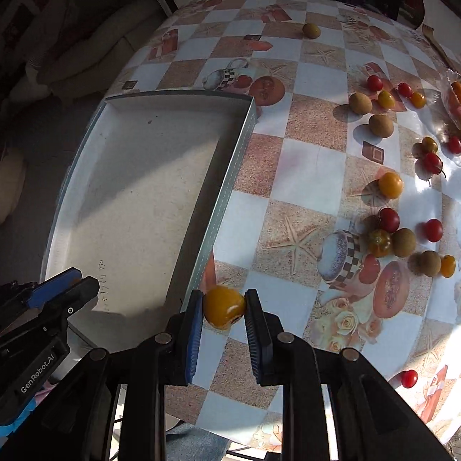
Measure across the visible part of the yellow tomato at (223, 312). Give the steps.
True size ≈ 2.5 cm
Opposite edges: (223, 330), (225, 285)
Size in the image = sqrt((225 - 223)^2 + (330 - 285)^2) = 45 px
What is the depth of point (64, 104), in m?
1.247
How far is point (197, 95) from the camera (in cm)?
19.0
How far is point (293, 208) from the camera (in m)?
0.184
